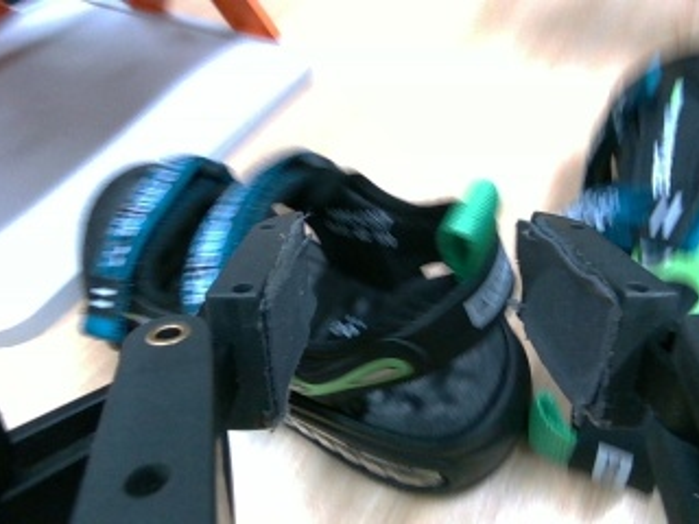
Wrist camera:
Locate a blue-strapped sandal and estimate the distance from the camera (m).
=> x=403, y=361, 0.125 m
